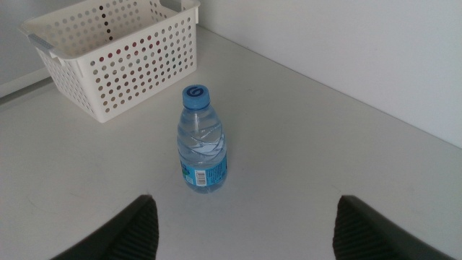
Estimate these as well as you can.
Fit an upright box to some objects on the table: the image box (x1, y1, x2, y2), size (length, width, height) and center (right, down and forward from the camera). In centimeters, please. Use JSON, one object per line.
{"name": "clear plastic water bottle", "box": [177, 85, 227, 194], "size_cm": [5.5, 4.6, 15.9], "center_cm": [-3.9, 2.5, 42.7]}

